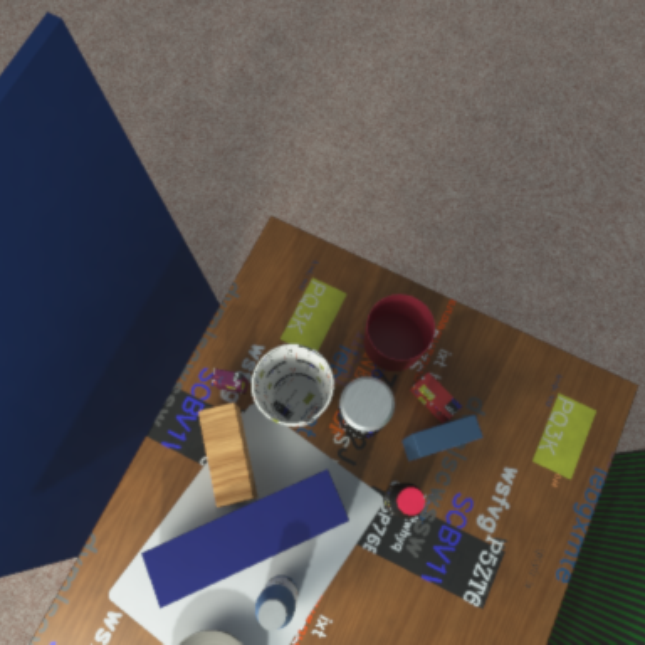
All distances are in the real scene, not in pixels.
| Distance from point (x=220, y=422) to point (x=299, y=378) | 129mm |
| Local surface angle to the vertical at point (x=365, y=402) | 90° |
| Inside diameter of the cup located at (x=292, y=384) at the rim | 92mm |
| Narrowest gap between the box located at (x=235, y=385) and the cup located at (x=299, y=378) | 32mm |
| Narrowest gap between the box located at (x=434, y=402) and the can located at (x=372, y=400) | 45mm |
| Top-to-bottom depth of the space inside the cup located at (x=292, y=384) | 137mm |
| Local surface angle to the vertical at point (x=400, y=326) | 89° |
